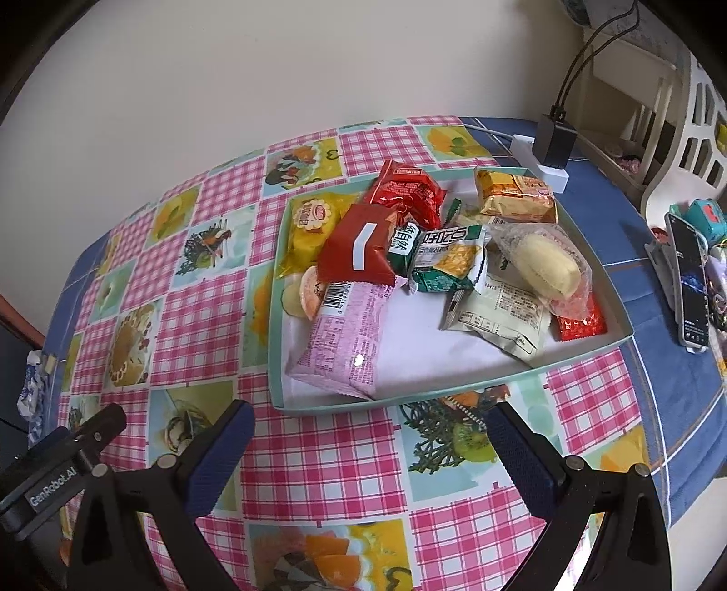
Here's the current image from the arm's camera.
(1) Can the camera see the black plug right now?
Solution: Yes.
(2) Find the distance between the orange packet at column 516, row 193 and the camera.
Solution: Depth: 21.5 cm.
(3) The spot at pixel column 213, row 225 or the red packet at column 359, row 250: which one is nearer the camera?
Solution: I'd say the red packet at column 359, row 250.
(4) What depth would a depth sensor at the camera report for the spot at pixel column 366, row 188?
Solution: 28.7 cm, roughly.
(5) In this image, is the spot at pixel column 276, row 542 over 30 cm away from the camera?
Solution: No.
(6) Is there a pale green tray in this image?
Solution: Yes.
